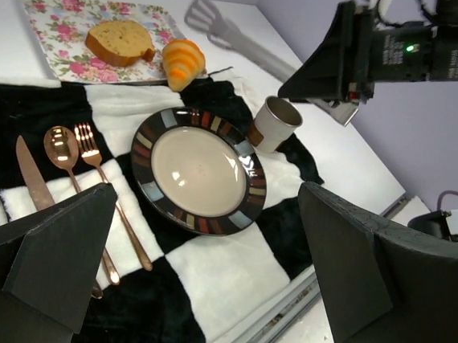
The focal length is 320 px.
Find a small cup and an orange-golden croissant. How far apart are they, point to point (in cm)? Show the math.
Small cup: at (278, 118), depth ≈ 52.5 cm
Orange-golden croissant: at (184, 58), depth ≈ 55.8 cm
Difference in the image plane ≈ 19.5 cm
Depth difference = 55.8 − 52.5 = 3.3 cm
Total distance = √(difference in the image plane² + depth difference²) = √(19.5² + 3.3²) = 19.8 cm
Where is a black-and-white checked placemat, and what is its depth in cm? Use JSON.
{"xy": [207, 282], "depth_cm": 39.2}
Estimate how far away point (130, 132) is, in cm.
46.4
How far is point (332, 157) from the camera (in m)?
0.70
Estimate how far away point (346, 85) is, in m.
0.34
